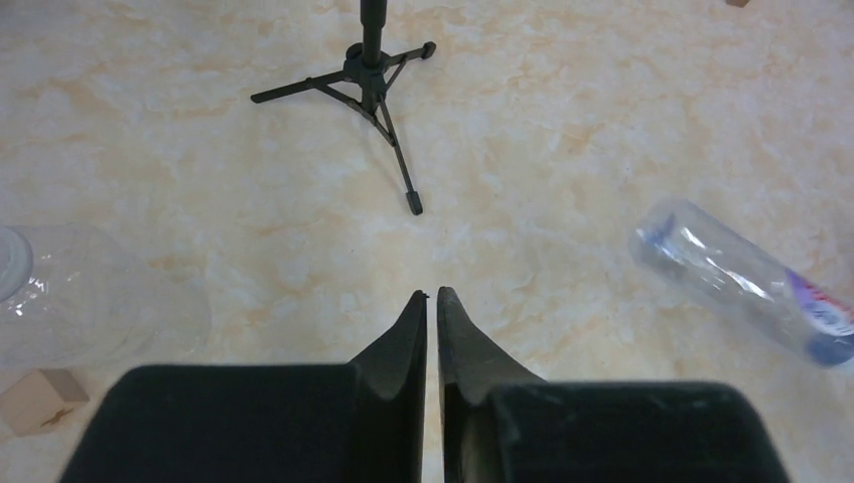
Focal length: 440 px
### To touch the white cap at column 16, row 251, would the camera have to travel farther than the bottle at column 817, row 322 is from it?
No.

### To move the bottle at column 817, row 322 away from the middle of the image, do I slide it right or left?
Right.

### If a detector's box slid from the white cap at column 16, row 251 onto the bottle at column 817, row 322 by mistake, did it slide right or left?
Right.

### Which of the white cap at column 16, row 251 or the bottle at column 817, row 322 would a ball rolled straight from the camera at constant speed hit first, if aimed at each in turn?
The white cap.

